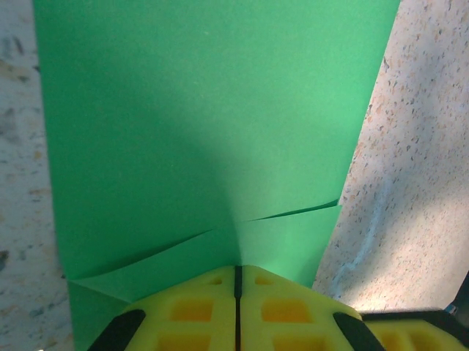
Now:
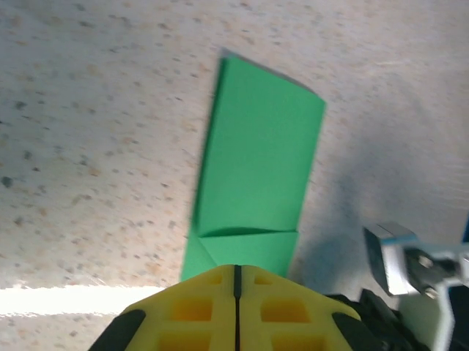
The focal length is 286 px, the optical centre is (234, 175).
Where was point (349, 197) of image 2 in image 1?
[422, 128]
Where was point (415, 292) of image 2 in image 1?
out of view
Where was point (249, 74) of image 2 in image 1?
out of view
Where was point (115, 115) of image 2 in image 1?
out of view
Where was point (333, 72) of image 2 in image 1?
out of view
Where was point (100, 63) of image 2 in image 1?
out of view
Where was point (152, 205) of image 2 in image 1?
out of view
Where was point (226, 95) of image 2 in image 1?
out of view
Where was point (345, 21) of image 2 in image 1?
out of view
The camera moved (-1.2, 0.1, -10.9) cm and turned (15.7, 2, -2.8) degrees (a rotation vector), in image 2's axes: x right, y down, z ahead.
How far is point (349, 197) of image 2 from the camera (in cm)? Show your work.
Match in image 1: (422, 128)
Lens distortion: small
Corrected for the turn = (422, 128) rotated by (-15.7, -2, 2.8) degrees = (408, 216)
Disparity in x = 408 - 349 = 59 px
Pixels from centre = 408 - 234 = 174 px
Depth = (focal length · move right - pixels from centre · move ahead) / disparity = (286 · (-1.2) - 174 · (-10.9)) / 59 = (-343.2 - (-1896.6)) / 59 = 1553.4 / 59 = 26.3 cm
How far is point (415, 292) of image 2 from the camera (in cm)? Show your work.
Match in image 1: out of view, so can't triangulate
Depth by eye ≈ 18.4 cm
